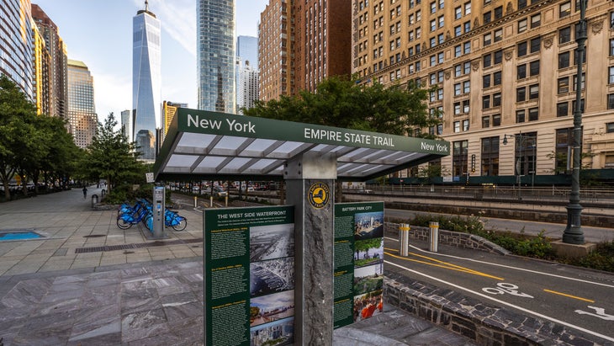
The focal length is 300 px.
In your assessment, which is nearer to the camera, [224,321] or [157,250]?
[224,321]

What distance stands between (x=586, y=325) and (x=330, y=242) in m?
5.72

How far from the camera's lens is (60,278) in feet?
25.8

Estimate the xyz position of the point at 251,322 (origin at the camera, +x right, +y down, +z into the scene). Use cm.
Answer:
(-63, 167, 334)

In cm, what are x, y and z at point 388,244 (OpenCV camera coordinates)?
(361, 318, 1323)

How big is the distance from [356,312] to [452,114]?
5358cm

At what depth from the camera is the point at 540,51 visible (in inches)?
1559

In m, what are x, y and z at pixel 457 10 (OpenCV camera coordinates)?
(24.78, -26.64, 48.75)

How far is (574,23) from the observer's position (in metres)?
36.2

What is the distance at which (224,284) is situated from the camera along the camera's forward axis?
3.11 m

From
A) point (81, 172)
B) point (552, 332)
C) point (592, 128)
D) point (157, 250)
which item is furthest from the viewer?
point (592, 128)

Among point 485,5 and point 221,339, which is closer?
point 221,339

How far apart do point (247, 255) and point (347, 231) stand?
1487mm

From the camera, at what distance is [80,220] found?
18.8m

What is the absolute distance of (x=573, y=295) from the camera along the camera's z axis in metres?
7.06

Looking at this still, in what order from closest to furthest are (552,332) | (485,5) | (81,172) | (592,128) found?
1. (552,332)
2. (81,172)
3. (592,128)
4. (485,5)

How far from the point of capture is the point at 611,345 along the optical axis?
4.71m

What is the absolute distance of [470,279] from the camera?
27.3ft

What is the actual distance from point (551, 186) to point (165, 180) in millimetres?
48132

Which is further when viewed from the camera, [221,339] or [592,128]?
[592,128]

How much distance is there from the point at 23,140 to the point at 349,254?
3363 cm

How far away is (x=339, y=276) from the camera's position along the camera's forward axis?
13.3 ft

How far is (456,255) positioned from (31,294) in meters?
12.6
